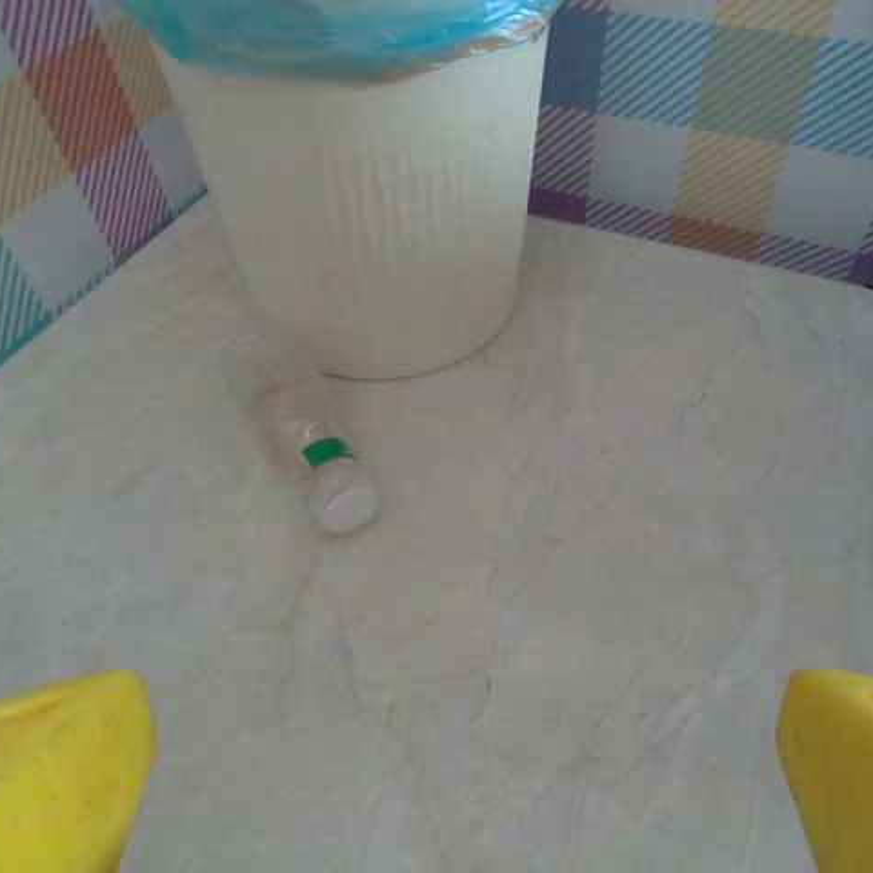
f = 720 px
How much lateral travel brings the tool tip in line with the white cap?
2.7 in to the left.
How far left/right, up/down and in/out from the fingertips is the bin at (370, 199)?
You'd move 2.1 in to the left, 0.6 in up and 14.7 in forward.
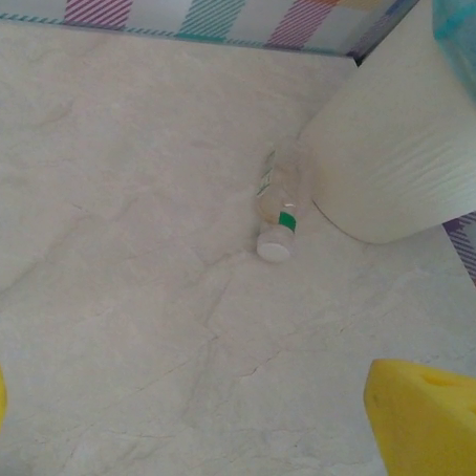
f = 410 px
How much lateral travel brings the tool tip in line with the white cap?
4.2 in to the right.
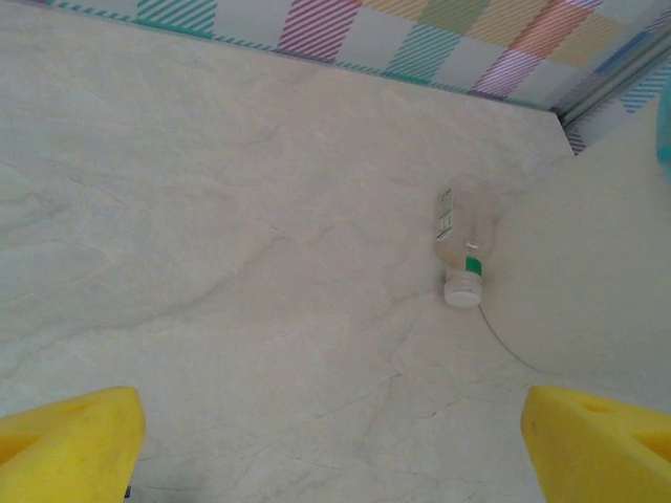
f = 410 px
How much lateral travel brings the tool tip in line with the white cap?
5.8 in to the right.
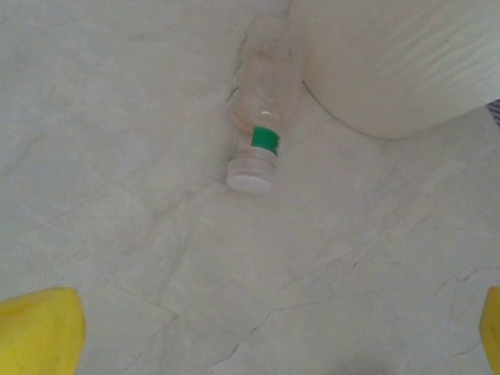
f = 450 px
How much lateral travel brings the tool tip in line with the white cap at (251, 169)?
0.9 in to the left.
